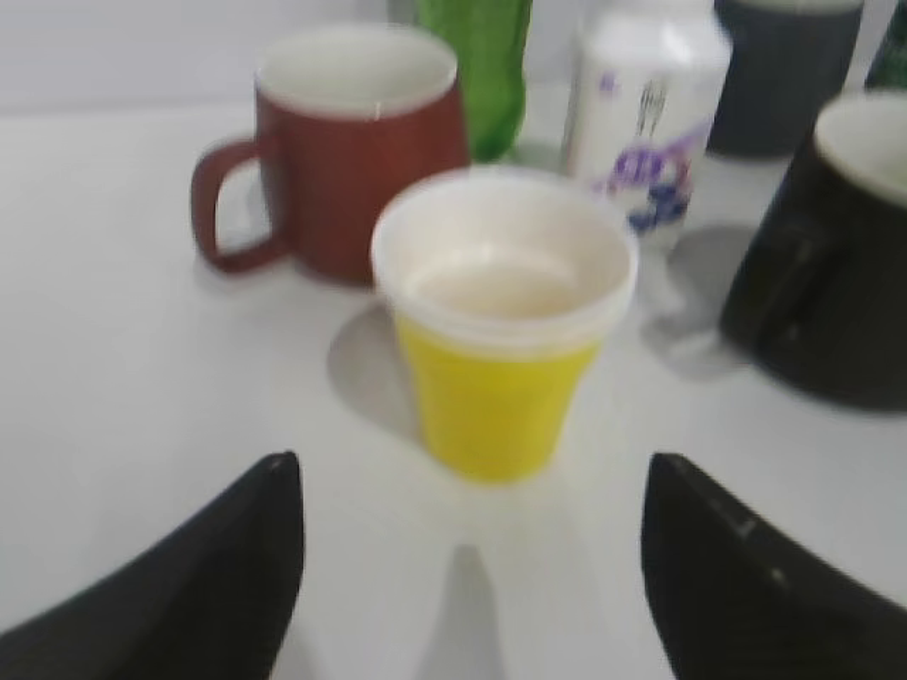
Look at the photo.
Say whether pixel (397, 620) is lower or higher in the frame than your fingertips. Pixel (397, 620) is lower in the frame.
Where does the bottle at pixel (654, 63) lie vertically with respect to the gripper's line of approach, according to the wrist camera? A correction of 7.0 centimetres up.
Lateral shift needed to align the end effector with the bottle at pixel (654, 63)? Best guess: 7.0 centimetres right.
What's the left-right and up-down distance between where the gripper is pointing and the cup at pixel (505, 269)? It needs 1.3 centimetres right and 1.1 centimetres up.
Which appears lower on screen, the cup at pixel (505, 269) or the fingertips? The fingertips are lower in the shot.
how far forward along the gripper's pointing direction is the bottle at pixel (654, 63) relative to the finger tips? Something like 17.7 centimetres.
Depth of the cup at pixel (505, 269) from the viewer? Depth: 22.1 centimetres.
